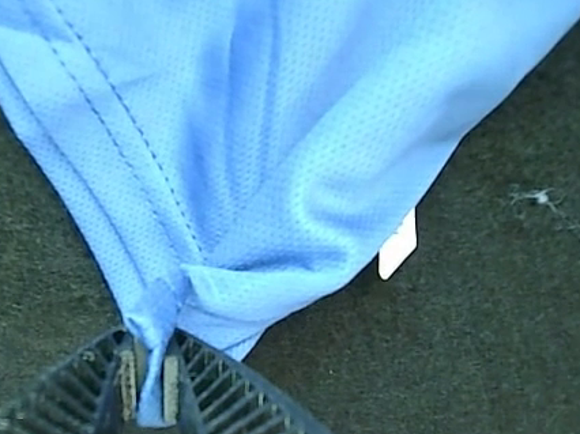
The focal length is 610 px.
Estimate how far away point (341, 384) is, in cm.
16.5
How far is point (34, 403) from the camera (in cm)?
9.7
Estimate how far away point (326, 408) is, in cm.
16.7
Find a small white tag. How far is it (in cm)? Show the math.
Pixel: (402, 252)
Edge pixels: (379, 273), (416, 225)
Size in the image = √((416 − 379)² + (273 − 225)²) = 61 px
Real size ≈ 1.5 cm
Distance from the camera = focal length × real size / size in the image = 610 × 1.5 / 61 = 15.0 cm
